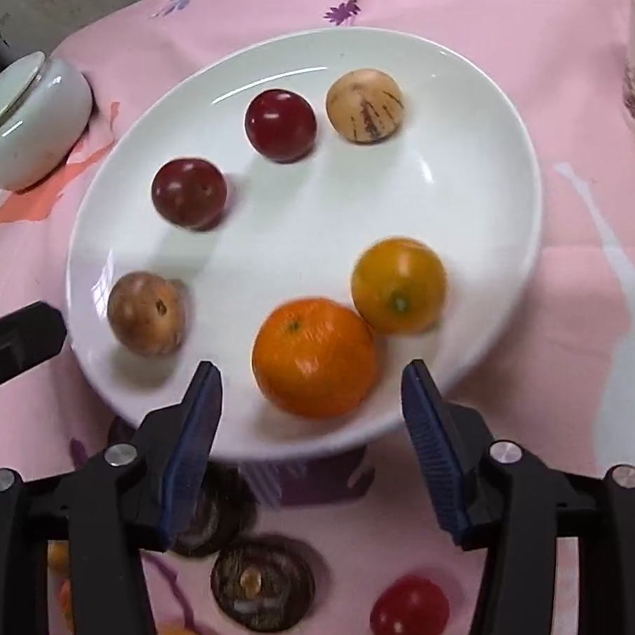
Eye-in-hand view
Query: What's the actual width across the red round fruit seen at (278, 116) in centimetres?
Result: 3.9
Query: distance from camera to the white oval plate seen at (453, 182) in centimetres?
Result: 20.5
